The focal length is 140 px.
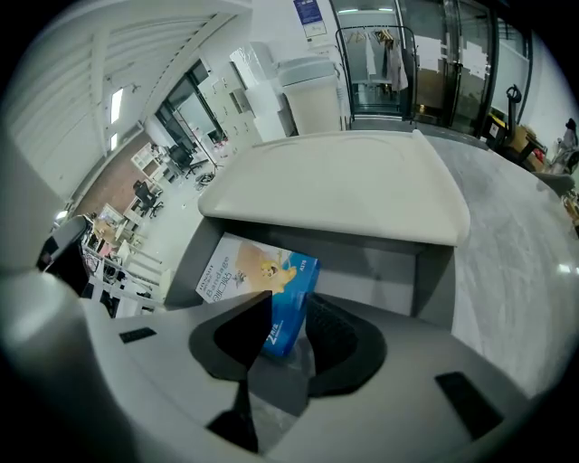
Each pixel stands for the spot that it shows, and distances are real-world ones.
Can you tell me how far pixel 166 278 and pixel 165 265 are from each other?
4.000 ft

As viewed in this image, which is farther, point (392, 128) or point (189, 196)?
point (189, 196)

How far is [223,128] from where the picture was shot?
221.9 cm

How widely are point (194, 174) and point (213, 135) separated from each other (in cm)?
132.4

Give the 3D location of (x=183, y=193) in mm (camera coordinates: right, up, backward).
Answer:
(-2920, 962, -3129)

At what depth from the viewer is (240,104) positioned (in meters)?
1.553

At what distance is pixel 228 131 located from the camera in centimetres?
225.0

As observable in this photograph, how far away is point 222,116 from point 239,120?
1.293 feet

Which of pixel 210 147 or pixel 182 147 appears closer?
pixel 210 147

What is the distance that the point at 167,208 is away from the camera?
306.2 centimetres

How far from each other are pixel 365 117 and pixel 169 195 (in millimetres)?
5564

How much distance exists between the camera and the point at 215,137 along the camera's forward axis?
3.210 m

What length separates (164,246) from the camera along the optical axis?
7.177ft

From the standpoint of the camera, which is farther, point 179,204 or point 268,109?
point 179,204

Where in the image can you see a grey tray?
(389,267)

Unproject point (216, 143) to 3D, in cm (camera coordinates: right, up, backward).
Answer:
(-203.5, 235.3, -317.4)

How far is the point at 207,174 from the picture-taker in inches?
110.54

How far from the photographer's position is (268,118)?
71.12 inches

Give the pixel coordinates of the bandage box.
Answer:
[258, 272]
